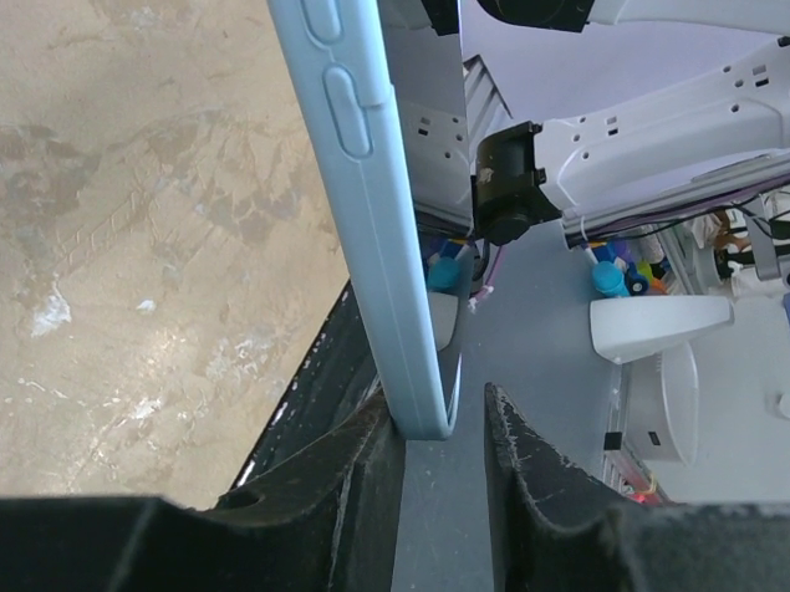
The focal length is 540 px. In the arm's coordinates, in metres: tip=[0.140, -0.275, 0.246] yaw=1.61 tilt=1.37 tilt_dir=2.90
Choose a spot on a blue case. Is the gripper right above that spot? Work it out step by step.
Blue case: pixel (327, 30)
Where the gripper would land: (93, 451)
Error right in the image: about -0.087 m (as if seen from straight overhead; perspective puts the point's pixel right of the landing spot)
Error up in the image: about 0.020 m
Image right, in the arm's axes = (cos(yaw), sin(yaw)) = (cos(1.61), sin(1.61)) = (-0.039, 0.999)
Image up, in the arm's axes = (-sin(yaw), cos(yaw)) = (-0.999, -0.039)
Move = error right * image right + error up * image up = -0.087 * (-0.039, 0.999) + 0.020 * (-0.999, -0.039) = (-0.017, -0.088) m
Goal = tip + move = (0.140, -0.275) + (-0.017, -0.088) = (0.123, -0.363) m
Length of the move = sqrt((-0.017)^2 + (-0.088)^2) = 0.090 m
Lined up (within 0.02 m)? 0.090 >= 0.02, so no
